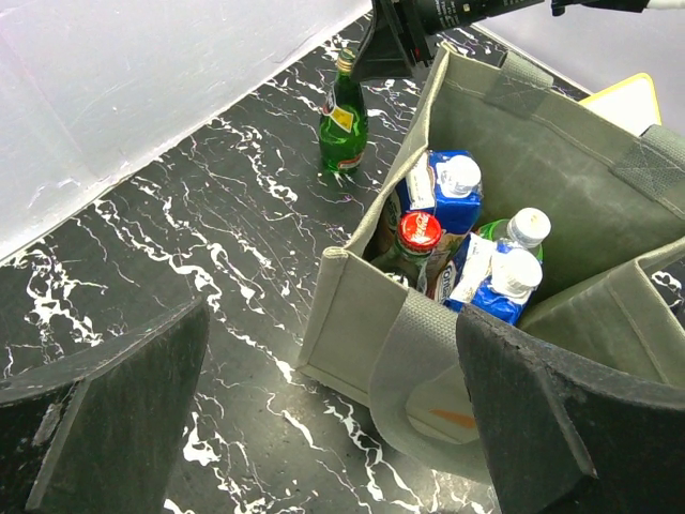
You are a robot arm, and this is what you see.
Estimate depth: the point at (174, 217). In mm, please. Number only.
575
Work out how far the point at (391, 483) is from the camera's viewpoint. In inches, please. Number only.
17.6
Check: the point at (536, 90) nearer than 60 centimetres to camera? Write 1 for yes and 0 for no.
1
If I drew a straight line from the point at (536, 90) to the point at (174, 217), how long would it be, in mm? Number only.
460
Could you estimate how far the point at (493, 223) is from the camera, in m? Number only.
0.383
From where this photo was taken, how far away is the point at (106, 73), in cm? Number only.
50.2
